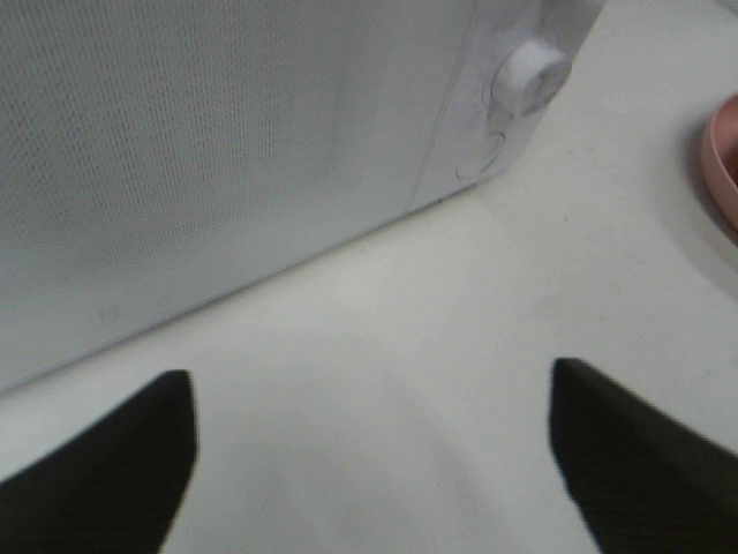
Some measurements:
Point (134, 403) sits 0.101 m from the camera.
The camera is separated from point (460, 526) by 0.255 m.
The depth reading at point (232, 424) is 0.263 m.
